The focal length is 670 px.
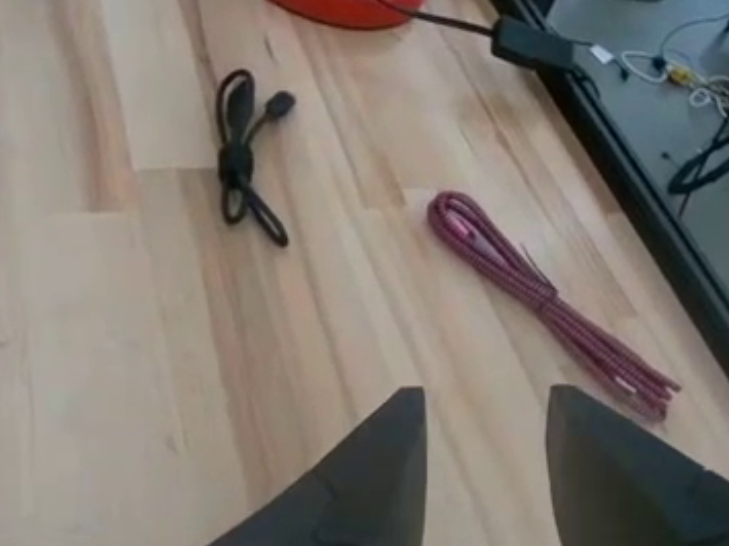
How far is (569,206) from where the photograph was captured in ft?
1.366

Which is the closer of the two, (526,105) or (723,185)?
(526,105)

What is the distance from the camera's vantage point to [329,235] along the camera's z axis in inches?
13.63

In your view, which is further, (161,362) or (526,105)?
(526,105)

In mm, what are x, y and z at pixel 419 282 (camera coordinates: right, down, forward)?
(29, 5, 343)

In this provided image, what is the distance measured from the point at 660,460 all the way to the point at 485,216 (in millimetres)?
299

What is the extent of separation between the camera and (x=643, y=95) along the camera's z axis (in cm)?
227.8

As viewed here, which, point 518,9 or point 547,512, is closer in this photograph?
point 547,512

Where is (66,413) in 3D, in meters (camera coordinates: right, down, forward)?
(-0.110, 0.053, 0.258)

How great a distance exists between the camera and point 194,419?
269mm

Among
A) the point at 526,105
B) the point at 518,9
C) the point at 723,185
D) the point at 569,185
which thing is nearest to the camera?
the point at 569,185

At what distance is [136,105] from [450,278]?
0.188 meters

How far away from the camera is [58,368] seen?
268mm

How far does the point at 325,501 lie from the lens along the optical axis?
0.066 metres

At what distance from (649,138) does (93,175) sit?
2125 mm

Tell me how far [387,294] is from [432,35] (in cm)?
24.5

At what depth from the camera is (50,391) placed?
0.857 ft

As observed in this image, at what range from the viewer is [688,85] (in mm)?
2416

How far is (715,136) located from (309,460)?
235.2cm

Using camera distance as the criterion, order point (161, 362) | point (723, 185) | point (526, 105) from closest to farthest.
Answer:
point (161, 362), point (526, 105), point (723, 185)

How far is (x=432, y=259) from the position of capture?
1.169 feet

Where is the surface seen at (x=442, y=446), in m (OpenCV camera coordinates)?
(0.035, 0.077, 0.290)

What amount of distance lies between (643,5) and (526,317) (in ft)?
9.429
